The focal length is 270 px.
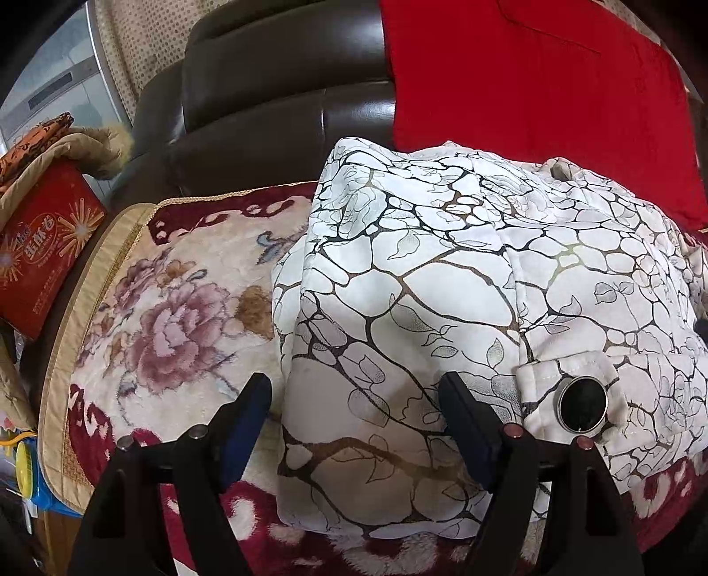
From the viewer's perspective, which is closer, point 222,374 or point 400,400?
point 400,400

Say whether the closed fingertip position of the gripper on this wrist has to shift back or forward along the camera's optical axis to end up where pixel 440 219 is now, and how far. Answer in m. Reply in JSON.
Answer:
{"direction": "forward", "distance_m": 0.034}

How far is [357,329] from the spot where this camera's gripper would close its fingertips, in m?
0.023

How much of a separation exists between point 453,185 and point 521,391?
0.505ft

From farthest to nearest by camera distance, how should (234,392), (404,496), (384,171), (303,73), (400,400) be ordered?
(303,73)
(384,171)
(234,392)
(400,400)
(404,496)

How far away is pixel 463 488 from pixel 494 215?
0.171 metres

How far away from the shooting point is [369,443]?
0.103m

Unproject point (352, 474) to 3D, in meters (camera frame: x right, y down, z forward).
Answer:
(0.000, 0.070, 0.097)

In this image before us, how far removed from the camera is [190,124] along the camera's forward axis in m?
0.429

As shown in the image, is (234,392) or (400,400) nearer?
(400,400)

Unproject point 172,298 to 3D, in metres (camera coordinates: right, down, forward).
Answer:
(-0.189, -0.006, 0.241)

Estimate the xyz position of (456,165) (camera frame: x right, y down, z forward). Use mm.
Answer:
(87, -117, 196)

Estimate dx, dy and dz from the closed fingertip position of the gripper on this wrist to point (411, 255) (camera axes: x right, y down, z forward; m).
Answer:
(0.033, -0.062, 0.016)

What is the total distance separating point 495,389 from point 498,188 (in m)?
0.161

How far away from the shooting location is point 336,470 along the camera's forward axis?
0.098m

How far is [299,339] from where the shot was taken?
0.132 metres

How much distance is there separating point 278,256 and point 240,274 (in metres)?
0.041

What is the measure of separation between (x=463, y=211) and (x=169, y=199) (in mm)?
497

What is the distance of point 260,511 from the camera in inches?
4.45

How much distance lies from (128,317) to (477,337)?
13.69 inches

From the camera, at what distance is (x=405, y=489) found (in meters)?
0.091

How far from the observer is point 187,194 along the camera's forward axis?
440 millimetres

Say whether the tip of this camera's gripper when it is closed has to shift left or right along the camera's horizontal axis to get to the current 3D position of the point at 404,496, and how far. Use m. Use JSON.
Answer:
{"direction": "right", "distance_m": 0.021}

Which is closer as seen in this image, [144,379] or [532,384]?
[532,384]

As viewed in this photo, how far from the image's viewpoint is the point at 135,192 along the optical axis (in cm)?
39.3

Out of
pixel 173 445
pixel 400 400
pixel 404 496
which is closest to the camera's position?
pixel 173 445

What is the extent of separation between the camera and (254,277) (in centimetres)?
23.2
